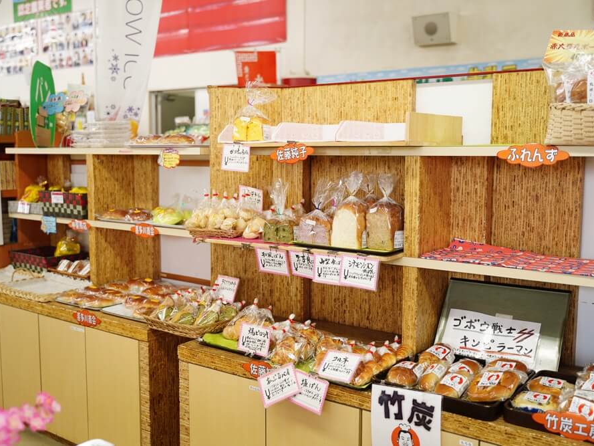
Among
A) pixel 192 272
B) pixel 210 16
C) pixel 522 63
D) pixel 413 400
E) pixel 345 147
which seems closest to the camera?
pixel 413 400

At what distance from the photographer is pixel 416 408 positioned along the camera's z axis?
211 cm

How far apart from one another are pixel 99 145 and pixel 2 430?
2778mm

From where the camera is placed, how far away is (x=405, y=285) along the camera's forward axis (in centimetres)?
245

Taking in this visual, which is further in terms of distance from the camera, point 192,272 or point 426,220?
point 192,272

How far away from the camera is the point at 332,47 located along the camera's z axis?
17.5ft

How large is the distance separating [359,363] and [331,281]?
0.34m

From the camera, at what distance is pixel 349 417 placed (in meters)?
2.29

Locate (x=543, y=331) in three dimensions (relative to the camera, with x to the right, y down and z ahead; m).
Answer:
(0.93, 0.41, 2.35)

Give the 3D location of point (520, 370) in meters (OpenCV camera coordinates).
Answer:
(0.80, 0.52, 2.21)

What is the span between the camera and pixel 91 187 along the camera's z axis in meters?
3.68

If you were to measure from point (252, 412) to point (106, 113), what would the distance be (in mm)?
1997

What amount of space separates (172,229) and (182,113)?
3515 mm

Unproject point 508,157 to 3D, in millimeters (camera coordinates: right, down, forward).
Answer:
(703, -217, 2066)

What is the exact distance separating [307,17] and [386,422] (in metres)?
4.06

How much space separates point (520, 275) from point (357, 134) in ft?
2.69

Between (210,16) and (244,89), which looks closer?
(244,89)

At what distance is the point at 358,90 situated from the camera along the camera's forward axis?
105 inches

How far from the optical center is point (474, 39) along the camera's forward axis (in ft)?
15.2

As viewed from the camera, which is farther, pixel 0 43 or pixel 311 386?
pixel 0 43

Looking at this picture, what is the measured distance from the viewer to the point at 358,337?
8.91 ft

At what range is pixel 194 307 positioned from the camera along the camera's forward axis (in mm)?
3021

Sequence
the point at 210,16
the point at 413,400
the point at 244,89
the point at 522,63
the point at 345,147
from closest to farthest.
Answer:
the point at 413,400
the point at 345,147
the point at 244,89
the point at 522,63
the point at 210,16
